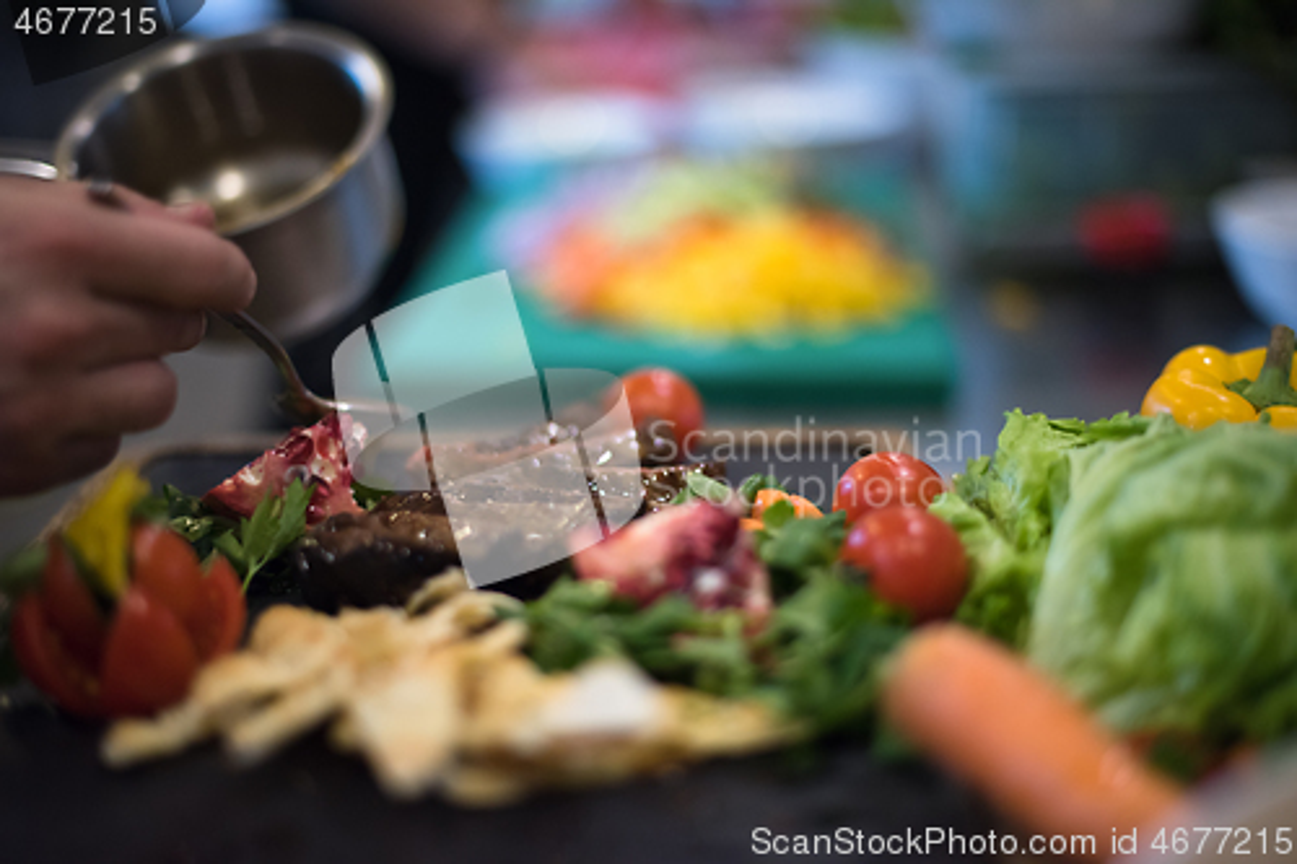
> Tell me the distance from the viewpoint to the metal spoon at 268,346.
It's roughly 0.470 m from the lens.
> Tell me the distance from the viewpoint to the orange carrot at 1018,738.
It's roughly 0.333 m from the lens.
> Let me know whether the orange carrot at 1018,738 exceeds 0.06 m in width. Answer yes or no.
no
